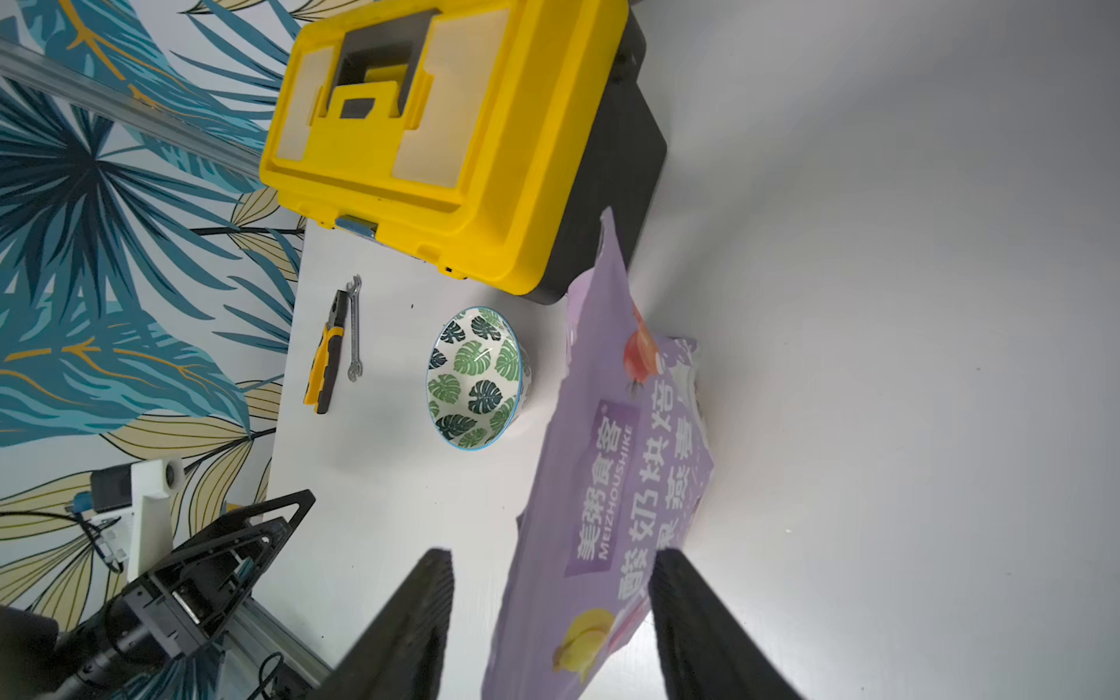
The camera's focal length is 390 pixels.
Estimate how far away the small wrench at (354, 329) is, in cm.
56.4
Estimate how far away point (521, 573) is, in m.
0.095
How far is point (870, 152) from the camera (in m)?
0.259
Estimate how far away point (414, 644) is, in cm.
7.1
